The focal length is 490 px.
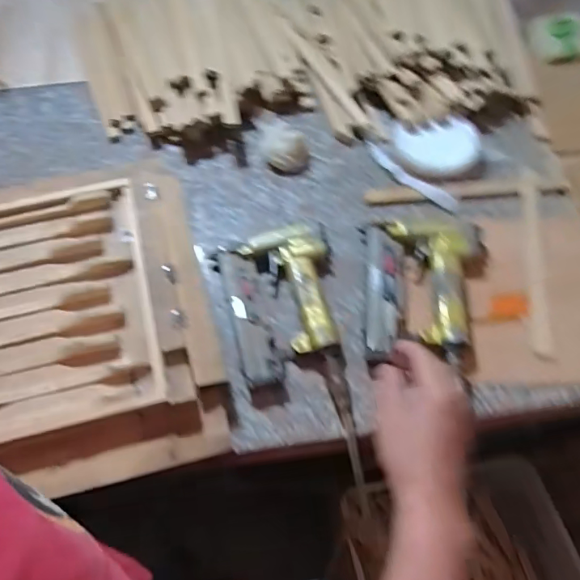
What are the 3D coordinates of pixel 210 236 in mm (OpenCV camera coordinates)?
(-109, -74, 657)

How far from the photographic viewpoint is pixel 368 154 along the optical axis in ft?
2.340

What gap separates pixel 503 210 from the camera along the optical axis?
69.1 cm

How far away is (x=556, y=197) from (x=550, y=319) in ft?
0.644

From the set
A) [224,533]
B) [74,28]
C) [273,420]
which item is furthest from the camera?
[224,533]

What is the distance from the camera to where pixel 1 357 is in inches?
20.45

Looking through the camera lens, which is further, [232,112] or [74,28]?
[74,28]

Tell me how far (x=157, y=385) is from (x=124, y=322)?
0.298 ft

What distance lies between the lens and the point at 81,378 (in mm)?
515

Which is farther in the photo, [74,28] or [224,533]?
[224,533]

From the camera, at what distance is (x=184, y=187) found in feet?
2.257

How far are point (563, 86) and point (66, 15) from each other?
812 millimetres

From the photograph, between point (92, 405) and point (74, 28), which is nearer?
point (92, 405)

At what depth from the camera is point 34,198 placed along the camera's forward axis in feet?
1.964

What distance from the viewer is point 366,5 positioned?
2.504 feet

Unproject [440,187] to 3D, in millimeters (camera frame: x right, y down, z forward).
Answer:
(206, -144, 693)

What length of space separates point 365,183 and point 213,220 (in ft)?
0.726

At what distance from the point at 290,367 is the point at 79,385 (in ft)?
0.772

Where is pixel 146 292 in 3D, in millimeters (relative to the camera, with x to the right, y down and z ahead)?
(-164, 2, 544)

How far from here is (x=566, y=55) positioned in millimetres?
834

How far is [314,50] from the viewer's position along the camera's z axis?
777 millimetres

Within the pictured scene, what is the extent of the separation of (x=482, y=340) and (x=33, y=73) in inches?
30.87

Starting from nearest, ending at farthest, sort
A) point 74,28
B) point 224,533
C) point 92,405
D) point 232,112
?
point 92,405 < point 232,112 < point 74,28 < point 224,533
